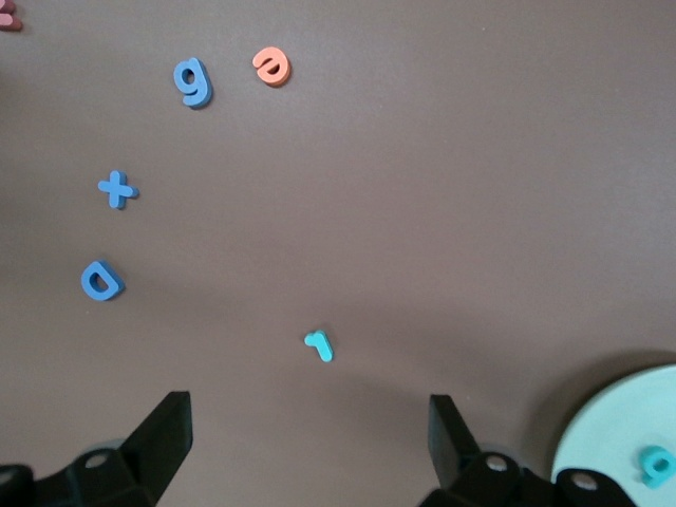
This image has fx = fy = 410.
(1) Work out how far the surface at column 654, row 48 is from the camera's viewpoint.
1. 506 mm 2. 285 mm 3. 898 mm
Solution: 2
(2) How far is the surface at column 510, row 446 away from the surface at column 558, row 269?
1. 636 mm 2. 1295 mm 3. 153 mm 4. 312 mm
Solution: 3
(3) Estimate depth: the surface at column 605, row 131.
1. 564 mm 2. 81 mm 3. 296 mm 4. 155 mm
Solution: 3
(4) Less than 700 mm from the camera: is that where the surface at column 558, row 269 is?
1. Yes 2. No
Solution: 1
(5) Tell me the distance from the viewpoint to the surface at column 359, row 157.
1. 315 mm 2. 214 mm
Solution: 1
